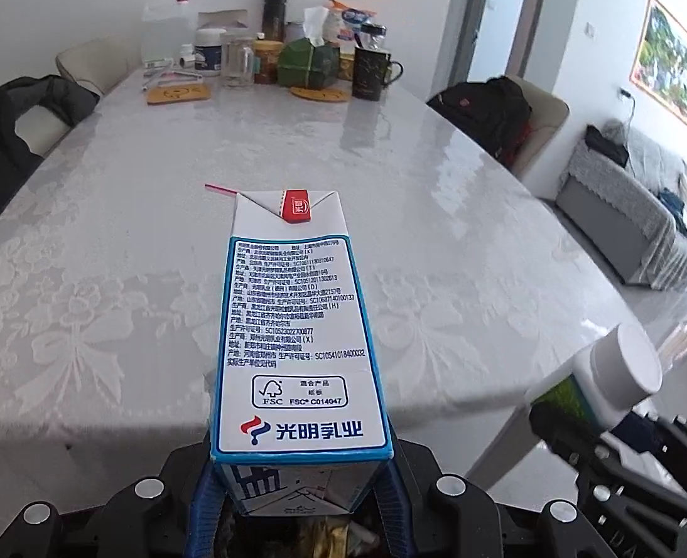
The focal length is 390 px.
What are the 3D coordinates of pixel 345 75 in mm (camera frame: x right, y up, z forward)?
(19, 577, 987)

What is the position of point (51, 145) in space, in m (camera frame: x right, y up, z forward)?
(-0.492, 0.254, 0.503)

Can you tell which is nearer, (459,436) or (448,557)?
(448,557)

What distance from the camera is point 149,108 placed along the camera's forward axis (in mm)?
645

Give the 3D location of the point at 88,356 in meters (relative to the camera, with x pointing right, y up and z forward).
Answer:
(-0.183, -0.052, 0.230)

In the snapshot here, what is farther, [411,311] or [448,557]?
[411,311]

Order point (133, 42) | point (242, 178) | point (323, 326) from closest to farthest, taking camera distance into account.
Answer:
point (323, 326)
point (242, 178)
point (133, 42)

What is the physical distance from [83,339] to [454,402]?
0.928 feet

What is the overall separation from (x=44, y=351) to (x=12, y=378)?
0.116 feet

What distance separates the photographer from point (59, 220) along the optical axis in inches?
13.53

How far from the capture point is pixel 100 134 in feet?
1.752

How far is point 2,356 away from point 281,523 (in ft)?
1.588

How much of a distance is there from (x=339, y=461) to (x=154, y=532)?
0.043 m

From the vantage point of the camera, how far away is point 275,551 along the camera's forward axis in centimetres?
47.5

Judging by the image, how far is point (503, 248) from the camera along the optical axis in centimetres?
43.8

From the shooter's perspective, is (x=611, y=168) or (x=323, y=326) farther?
(x=611, y=168)

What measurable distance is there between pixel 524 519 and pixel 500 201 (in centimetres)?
54.1

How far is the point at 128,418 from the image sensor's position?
20.4cm

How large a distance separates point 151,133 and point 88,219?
0.264 metres

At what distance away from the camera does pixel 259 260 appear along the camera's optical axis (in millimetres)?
114

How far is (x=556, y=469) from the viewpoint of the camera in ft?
3.357

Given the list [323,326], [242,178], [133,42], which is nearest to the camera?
[323,326]

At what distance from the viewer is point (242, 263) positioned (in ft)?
0.368
